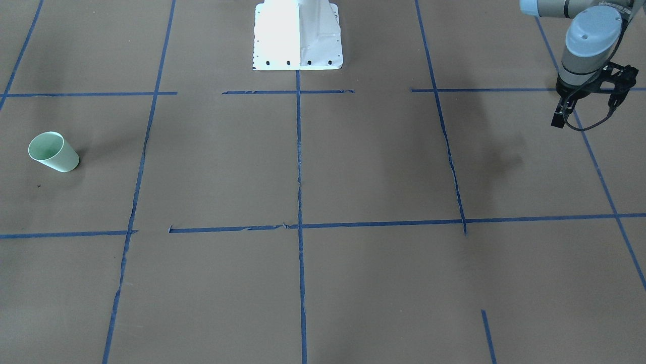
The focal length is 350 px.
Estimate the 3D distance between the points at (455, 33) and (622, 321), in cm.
89.6
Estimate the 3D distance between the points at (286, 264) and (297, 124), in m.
0.380
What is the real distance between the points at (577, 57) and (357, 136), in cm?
49.6
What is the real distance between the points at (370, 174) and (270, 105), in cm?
34.0
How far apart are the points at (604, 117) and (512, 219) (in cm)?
46.6
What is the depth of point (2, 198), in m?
0.827
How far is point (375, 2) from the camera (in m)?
1.153
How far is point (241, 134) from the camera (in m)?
0.932
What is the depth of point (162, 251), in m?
0.798
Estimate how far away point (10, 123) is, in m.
0.915
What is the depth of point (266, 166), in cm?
89.1
